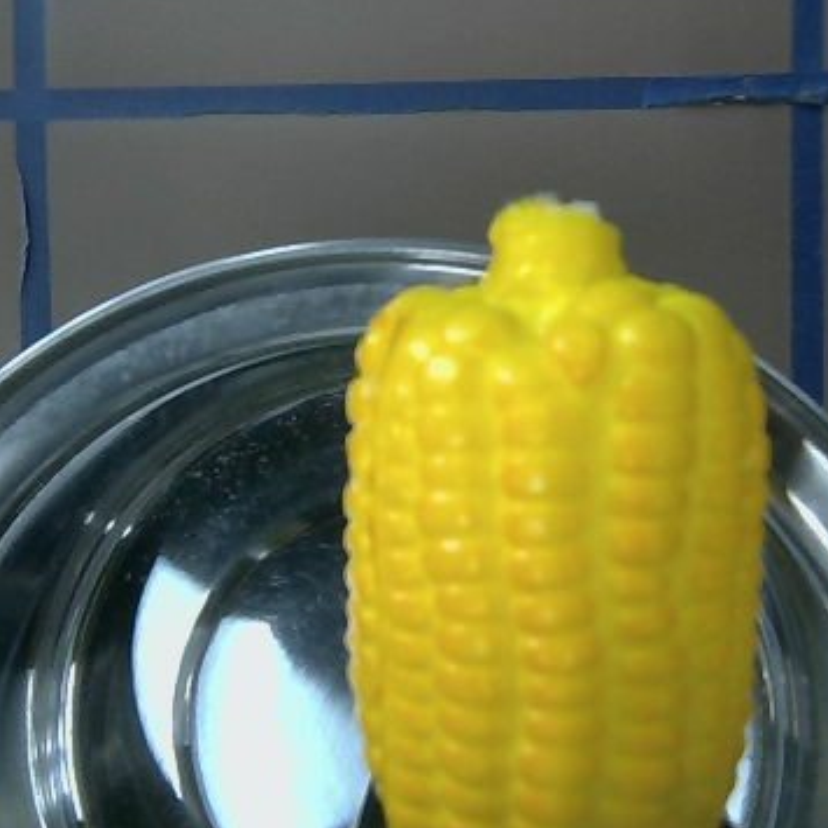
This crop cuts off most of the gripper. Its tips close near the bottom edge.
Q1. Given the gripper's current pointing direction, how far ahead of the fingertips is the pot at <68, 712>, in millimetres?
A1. Approximately 111 millimetres.

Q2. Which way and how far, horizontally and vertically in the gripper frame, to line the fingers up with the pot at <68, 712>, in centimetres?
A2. It's 11.0 centimetres left and 2.7 centimetres down in the gripper's frame.

